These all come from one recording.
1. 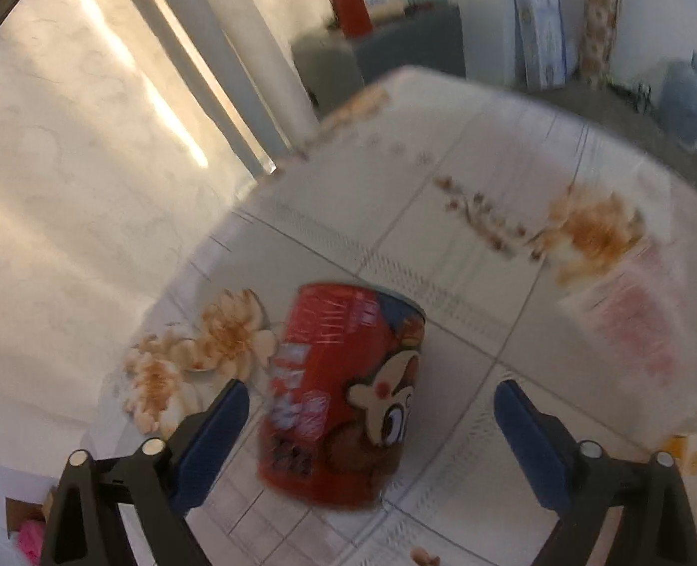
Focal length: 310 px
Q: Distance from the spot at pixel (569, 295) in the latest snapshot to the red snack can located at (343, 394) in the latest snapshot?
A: ~14.3 cm
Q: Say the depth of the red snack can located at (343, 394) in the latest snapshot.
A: ~10.8 cm
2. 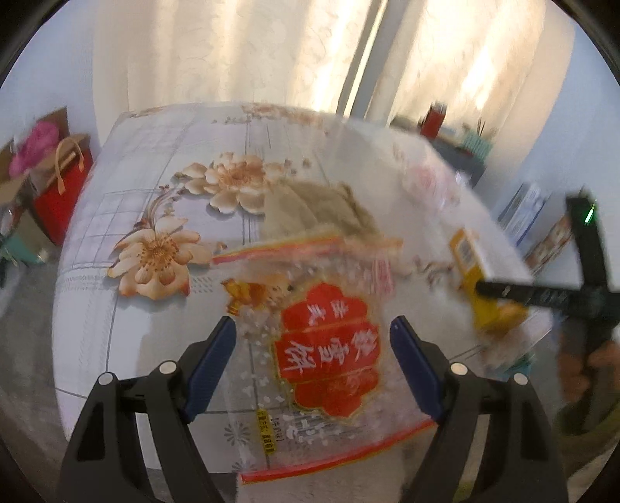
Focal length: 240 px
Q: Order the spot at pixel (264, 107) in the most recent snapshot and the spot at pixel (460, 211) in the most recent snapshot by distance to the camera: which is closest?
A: the spot at pixel (460, 211) in the most recent snapshot
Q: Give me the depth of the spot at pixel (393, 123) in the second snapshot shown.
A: ~103.5 cm
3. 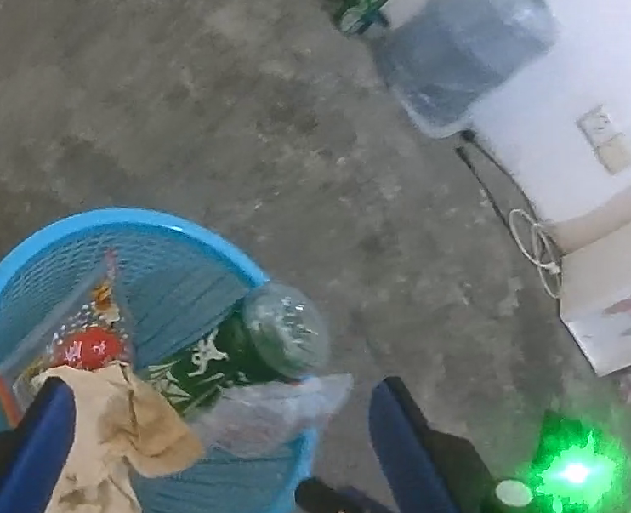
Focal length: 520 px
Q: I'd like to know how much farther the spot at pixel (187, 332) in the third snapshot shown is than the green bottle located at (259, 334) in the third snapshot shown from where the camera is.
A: ~6.3 cm
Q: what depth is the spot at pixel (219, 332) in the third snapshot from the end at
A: ~20.4 cm
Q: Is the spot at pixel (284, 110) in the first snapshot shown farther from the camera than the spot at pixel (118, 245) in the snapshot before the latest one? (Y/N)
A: Y
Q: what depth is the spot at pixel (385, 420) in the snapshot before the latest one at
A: ~12.3 cm
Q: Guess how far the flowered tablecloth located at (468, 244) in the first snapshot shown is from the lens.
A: ~18.1 cm
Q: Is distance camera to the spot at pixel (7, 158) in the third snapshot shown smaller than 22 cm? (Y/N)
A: N
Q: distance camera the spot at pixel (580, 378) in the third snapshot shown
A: ~119.8 cm
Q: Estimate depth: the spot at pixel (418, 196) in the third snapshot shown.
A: ~99.6 cm
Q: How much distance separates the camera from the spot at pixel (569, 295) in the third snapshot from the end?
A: ~14.7 cm
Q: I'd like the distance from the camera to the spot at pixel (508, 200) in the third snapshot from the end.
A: ~18.7 cm
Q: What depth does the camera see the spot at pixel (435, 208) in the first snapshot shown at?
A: ~19.8 cm
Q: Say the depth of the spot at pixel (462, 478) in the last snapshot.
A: ~8.9 cm
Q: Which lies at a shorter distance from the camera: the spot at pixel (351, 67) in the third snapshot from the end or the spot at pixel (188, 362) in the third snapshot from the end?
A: the spot at pixel (188, 362) in the third snapshot from the end
